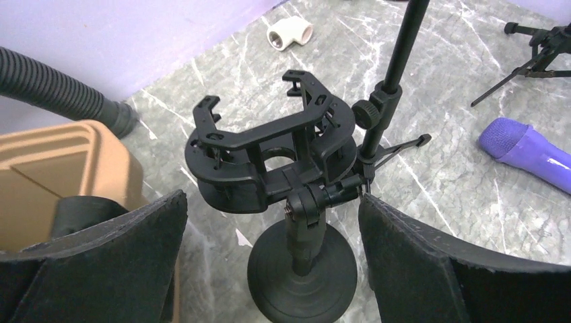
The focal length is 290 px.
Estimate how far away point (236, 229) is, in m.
0.323
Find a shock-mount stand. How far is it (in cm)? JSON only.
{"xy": [314, 282], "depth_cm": 27.6}
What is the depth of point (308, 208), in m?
0.134
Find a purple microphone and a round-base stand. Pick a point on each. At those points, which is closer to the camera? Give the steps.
Purple microphone: at (516, 145), depth ≈ 31.3 cm
Round-base stand: at (308, 299), depth ≈ 27.0 cm
Depths: 27.0 < 31.3
Closer to the camera: round-base stand
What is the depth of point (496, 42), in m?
0.455
